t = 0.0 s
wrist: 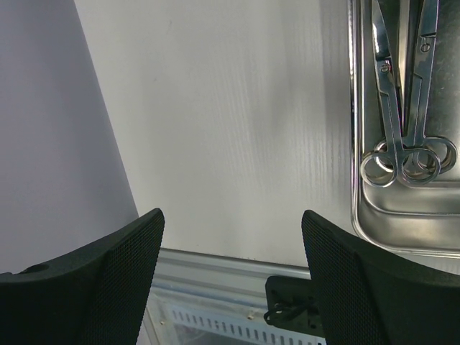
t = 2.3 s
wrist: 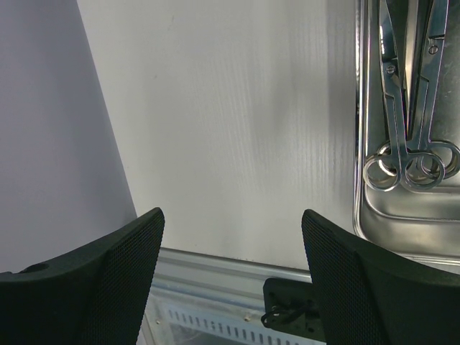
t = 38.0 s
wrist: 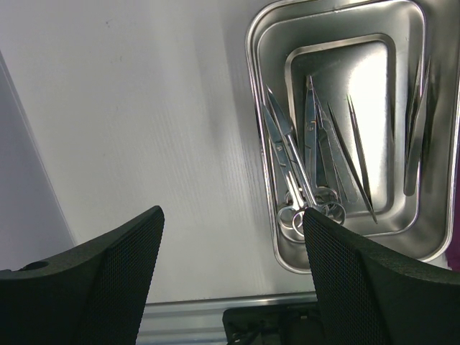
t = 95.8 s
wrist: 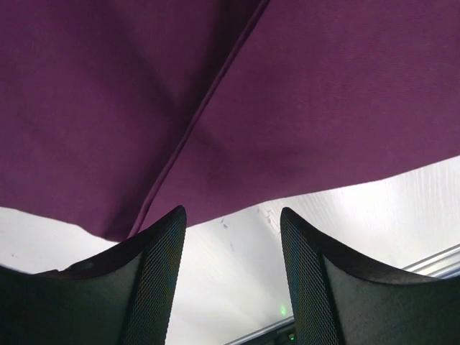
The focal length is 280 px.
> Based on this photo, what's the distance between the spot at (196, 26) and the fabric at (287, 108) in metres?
Roughly 0.083 metres
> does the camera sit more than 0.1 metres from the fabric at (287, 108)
Yes
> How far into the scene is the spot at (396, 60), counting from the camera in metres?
Roughly 0.194 metres
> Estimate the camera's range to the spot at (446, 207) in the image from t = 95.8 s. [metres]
Roughly 0.320 metres
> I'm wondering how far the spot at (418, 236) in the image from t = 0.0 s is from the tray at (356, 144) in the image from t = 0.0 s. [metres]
Roughly 0.093 metres
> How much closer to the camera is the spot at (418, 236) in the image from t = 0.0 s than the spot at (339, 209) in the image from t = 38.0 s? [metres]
0.061 metres
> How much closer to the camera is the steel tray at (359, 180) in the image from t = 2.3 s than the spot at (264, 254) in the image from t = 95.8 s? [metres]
0.084 metres
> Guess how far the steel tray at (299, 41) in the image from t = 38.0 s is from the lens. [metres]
Roughly 0.247 metres
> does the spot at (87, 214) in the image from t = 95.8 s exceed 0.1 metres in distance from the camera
Yes
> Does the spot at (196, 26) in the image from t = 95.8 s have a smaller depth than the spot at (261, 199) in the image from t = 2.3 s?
Yes
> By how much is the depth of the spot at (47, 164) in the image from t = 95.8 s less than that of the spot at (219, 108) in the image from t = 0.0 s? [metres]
0.056 metres
